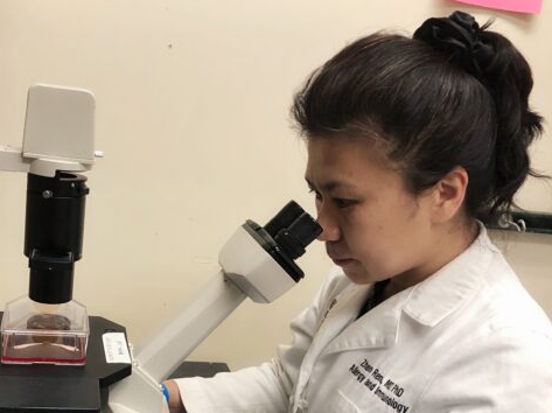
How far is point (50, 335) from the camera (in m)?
0.726
